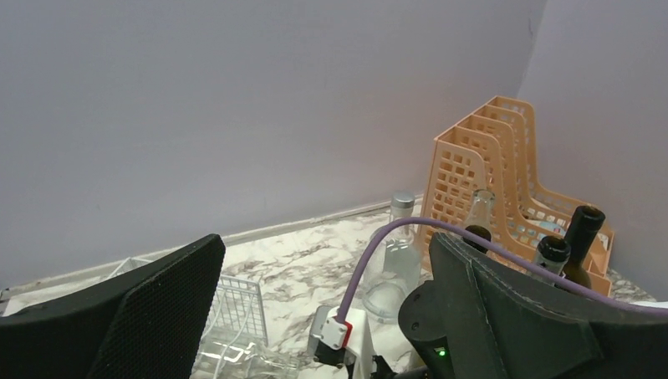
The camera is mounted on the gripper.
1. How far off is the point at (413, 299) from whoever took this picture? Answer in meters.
Somewhere near 0.276 m.
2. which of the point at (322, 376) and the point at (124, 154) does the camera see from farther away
The point at (124, 154) is deeper.
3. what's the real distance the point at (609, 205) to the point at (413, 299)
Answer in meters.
It's about 0.729 m.
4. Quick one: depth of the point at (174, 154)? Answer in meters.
Its depth is about 0.669 m.
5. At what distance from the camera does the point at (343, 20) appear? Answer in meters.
About 0.659 m from the camera.
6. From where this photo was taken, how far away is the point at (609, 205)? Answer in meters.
I'd say 0.765 m.
